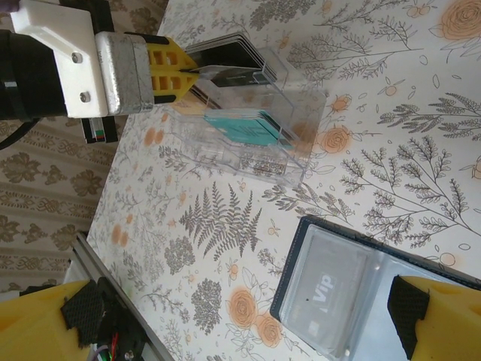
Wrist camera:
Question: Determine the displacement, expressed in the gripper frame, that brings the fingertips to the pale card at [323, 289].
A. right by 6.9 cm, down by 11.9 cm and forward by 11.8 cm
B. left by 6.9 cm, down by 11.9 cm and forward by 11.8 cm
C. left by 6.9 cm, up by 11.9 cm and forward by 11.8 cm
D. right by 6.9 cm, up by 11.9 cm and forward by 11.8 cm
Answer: A

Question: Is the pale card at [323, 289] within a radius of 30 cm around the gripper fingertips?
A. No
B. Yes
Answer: B

